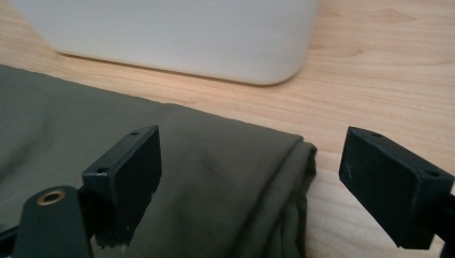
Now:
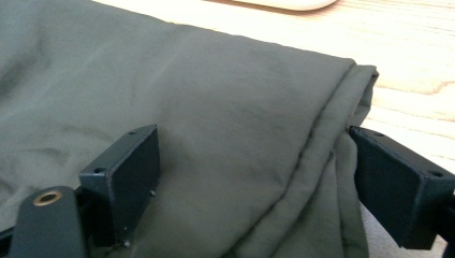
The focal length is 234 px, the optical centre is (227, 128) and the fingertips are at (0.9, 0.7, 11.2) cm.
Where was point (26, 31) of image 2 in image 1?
[34, 118]
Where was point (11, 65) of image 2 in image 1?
[18, 148]
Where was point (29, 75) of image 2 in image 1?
[33, 155]
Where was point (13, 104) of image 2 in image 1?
[18, 180]
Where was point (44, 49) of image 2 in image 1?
[48, 132]
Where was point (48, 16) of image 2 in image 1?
[54, 103]
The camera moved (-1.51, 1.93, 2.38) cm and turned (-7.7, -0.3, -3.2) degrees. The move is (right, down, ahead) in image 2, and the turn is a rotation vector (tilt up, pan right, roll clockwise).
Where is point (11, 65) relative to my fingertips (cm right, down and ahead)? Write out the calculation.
In image 1: (18, 148)
Lens distortion: small
Corrected for the turn = (18, 148) rotated by (7.7, 0.3, 3.2) degrees = (20, 105)
Disparity in y = 105 − 65 = 40 px
Pixels from centre = 105 − 128 = -23 px
Depth = (focal length × move down − pixels from centre × move ahead) ÷ disparity = (234 × 1.93 − (-23) × 2.38) ÷ 40 = (451.62 − (-54.74)) ÷ 40 = 506.36 ÷ 40 = 12.7 cm
Right of the camera = (x − centre x) × depth ÷ focal length = (11 − 227) × 12.7 ÷ 234 = -11.7 cm
Down from the camera = (y − centre y) × depth ÷ focal length = (65 − 128) × 12.7 ÷ 234 = -3.4 cm
From the fingertips = (right, down, depth) − fingertips = (-11.7, -3.4, 12.7) − (0.9, 0.7, 11.2) = (-12.6, -4.1, 1.5) cm
Between the fingers? no
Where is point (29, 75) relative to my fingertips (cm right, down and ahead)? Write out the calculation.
In image 1: (33, 155)
Lens distortion: small
Corrected for the turn = (33, 155) rotated by (7.7, 0.3, 3.2) degrees = (35, 113)
Disparity in y = 113 − 75 = 38 px
Pixels from centre = 113 − 128 = -15 px
Depth = (focal length × move down − pixels from centre × move ahead) ÷ disparity = (234 × 1.93 − (-15) × 2.38) ÷ 38 = (451.62 − (-35.7)) ÷ 38 = 487.32 ÷ 38 = 12.8 cm
Right of the camera = (x − centre x) × depth ÷ focal length = (29 − 227) × 12.8 ÷ 234 = -10.8 cm
Down from the camera = (y − centre y) × depth ÷ focal length = (75 − 128) × 12.8 ÷ 234 = -2.9 cm
From the fingertips = (right, down, depth) − fingertips = (-10.8, -2.9, 12.8) − (0.9, 0.7, 11.2) = (-11.7, -3.6, 1.6) cm
Between the fingers? no
